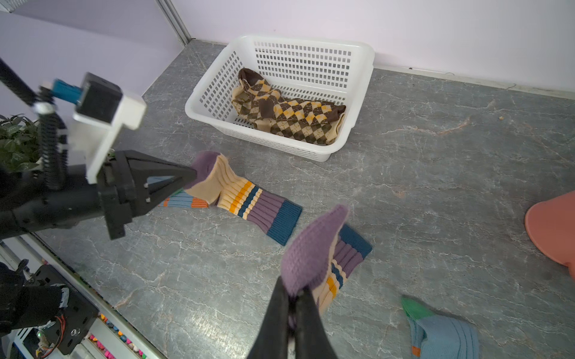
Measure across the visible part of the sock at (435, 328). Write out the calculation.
Actual size ≈ 8.6 cm
Edge pixels: (410, 328), (474, 328)
Size in the image = 474 - 410 = 64 px
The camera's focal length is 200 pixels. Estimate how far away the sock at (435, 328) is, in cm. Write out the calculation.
Depth = focal length × actual size / size in the image = 200 × 8.6 / 64 = 26.9 cm
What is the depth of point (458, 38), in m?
0.417
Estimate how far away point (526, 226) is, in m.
0.321
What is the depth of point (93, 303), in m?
0.394
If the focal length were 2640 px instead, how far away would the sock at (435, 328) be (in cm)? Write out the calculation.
Depth = focal length × actual size / size in the image = 2640 × 8.6 / 64 = 354.8 cm
